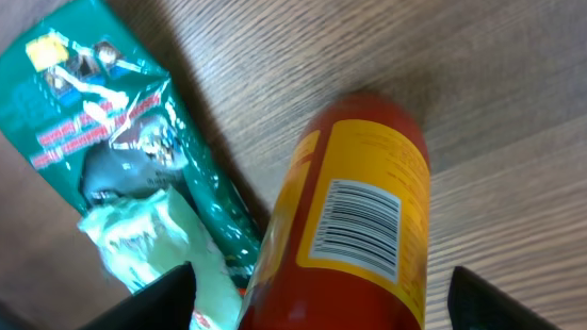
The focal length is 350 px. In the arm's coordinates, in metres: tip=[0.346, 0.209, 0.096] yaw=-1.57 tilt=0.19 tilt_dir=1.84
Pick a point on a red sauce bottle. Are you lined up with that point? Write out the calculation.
Red sauce bottle: at (338, 285)
Going straight down, the gripper lands at: (359, 128)
Offset right in the image ≈ 0.006 m, after correcting for the viewing angle (in raw pixels, the point is left of the landing spot)
Offset up in the image ≈ 0.013 m, after correcting for the viewing angle (in raw pixels, the point is below the landing spot)
Image right, in the arm's axes = (cos(yaw), sin(yaw)) = (cos(-1.57), sin(-1.57)) = (0.001, -1.000)
Image up, in the arm's axes = (-sin(yaw), cos(yaw)) = (1.000, 0.001)
Move = offset right × image right + offset up × image up = 0.006 × (0.001, -1.000) + 0.013 × (1.000, 0.001) = (0.013, -0.006) m
New position = tip + move = (0.346, 0.209) + (0.013, -0.006) = (0.359, 0.203) m
Distance to move = √(0.013² + (-0.006)²) = 0.014 m
Lined up (within 0.02 m)? 0.014 < 0.02, so yes
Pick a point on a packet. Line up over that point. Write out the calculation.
Packet: at (84, 108)
Going straight down, the gripper lands at: (359, 128)
Offset right in the image ≈ -0.153 m
Offset up in the image ≈ 0.009 m
Image right, in the arm's axes = (cos(yaw), sin(yaw)) = (cos(-1.57), sin(-1.57)) = (0.001, -1.000)
Image up, in the arm's axes = (-sin(yaw), cos(yaw)) = (1.000, 0.001)
Move = offset right × image right + offset up × image up = -0.153 × (0.001, -1.000) + 0.009 × (1.000, 0.001) = (0.009, 0.153) m
New position = tip + move = (0.346, 0.209) + (0.009, 0.153) = (0.355, 0.362) m
Distance to move = √(0.009² + 0.153²) = 0.153 m
Lined up before the move (within 0.02 m)? 0.153 ≥ 0.02, so no
